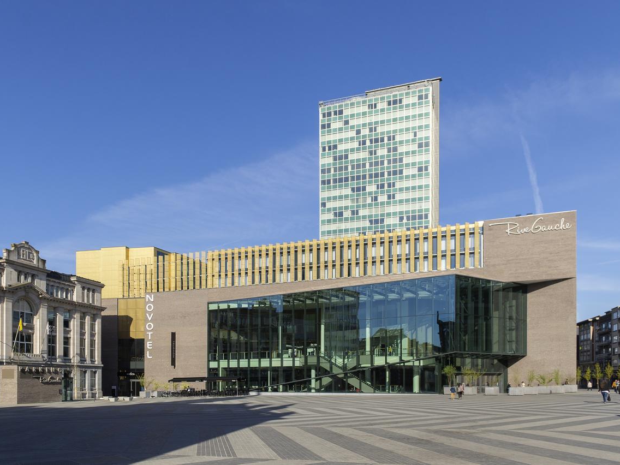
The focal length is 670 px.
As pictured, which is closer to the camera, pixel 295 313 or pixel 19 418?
pixel 19 418

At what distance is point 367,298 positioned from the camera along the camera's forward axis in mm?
72656

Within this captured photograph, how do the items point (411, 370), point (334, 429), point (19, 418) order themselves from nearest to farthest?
point (334, 429) → point (19, 418) → point (411, 370)

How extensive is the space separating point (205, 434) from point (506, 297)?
5593cm

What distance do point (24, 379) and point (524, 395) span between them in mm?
50257

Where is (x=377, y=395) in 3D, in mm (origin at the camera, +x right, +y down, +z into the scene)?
(6709, 16155, 66101)

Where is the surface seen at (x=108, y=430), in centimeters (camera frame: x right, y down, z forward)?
(-892, 876, 2934)

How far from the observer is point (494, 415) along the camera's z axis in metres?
36.3

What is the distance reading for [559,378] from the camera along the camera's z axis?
245 feet

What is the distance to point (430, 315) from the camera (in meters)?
68.1

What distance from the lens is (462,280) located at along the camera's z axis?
228ft

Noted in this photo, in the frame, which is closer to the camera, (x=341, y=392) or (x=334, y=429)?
(x=334, y=429)

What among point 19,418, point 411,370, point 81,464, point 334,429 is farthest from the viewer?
point 411,370

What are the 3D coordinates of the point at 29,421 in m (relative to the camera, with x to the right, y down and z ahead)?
(-15.53, 10.43, 36.57)

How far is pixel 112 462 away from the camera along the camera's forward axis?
1888cm

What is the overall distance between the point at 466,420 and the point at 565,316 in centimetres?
4759

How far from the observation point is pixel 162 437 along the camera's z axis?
25.8 meters

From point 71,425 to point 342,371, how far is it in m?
43.9

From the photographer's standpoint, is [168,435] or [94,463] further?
[168,435]

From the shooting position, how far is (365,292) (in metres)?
73.0

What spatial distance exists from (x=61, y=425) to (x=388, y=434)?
1635 centimetres

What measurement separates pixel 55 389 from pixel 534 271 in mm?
54501

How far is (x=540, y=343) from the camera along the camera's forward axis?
77.0 metres
